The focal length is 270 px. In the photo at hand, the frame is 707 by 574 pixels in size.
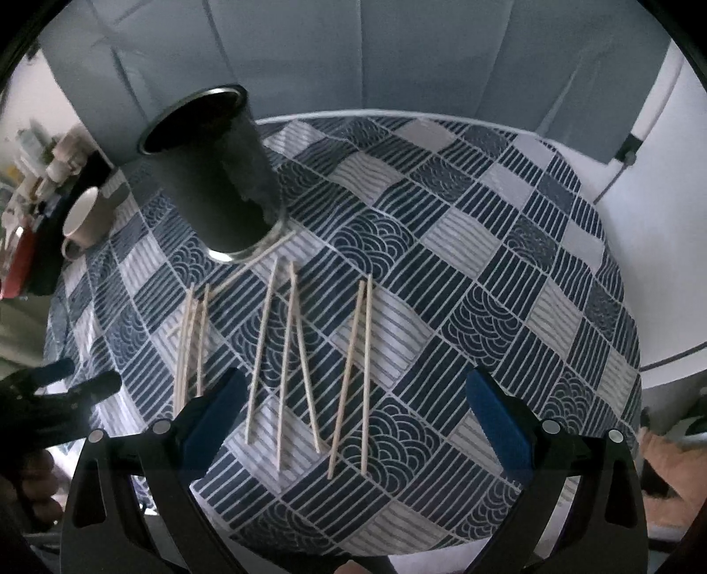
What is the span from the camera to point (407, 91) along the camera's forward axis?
345mm

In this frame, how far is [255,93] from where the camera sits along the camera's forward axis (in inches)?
13.37

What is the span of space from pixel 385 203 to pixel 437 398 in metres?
0.23

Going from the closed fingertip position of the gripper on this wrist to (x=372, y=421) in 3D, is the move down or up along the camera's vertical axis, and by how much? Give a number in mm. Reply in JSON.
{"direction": "down", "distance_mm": 79}

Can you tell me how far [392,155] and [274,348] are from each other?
301 millimetres

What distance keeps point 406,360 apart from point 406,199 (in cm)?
19.5

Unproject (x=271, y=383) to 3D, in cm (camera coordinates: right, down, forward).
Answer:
(-7.7, 8.5, 24.2)

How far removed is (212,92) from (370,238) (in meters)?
0.23

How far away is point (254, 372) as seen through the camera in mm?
242

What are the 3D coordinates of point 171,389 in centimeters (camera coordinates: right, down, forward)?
(-19.8, 10.4, 23.7)

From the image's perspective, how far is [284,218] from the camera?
312mm

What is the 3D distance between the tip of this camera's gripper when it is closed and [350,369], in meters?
0.12

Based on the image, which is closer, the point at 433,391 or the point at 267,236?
the point at 433,391

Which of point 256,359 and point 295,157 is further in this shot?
point 295,157

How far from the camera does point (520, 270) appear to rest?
28.0 centimetres

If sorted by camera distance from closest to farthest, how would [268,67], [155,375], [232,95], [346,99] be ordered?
1. [232,95]
2. [155,375]
3. [268,67]
4. [346,99]

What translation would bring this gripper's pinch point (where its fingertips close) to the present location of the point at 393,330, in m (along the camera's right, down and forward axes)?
(0.039, -0.002, 0.129)

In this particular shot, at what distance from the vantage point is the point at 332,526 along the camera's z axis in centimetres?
18.5

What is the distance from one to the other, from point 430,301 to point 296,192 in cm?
21.5

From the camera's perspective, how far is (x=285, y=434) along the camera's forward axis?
0.22 metres

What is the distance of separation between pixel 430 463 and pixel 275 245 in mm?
279

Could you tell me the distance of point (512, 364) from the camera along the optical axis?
0.24m

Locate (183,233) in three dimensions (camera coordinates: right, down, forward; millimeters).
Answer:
(-230, -83, 313)

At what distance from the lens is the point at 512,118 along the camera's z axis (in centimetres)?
35.8

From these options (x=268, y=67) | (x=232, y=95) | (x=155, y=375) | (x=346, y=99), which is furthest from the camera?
(x=346, y=99)

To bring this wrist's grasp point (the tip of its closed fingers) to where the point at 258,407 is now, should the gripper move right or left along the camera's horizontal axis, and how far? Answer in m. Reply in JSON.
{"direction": "left", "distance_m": 0.091}

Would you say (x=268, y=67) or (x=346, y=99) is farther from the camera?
(x=346, y=99)
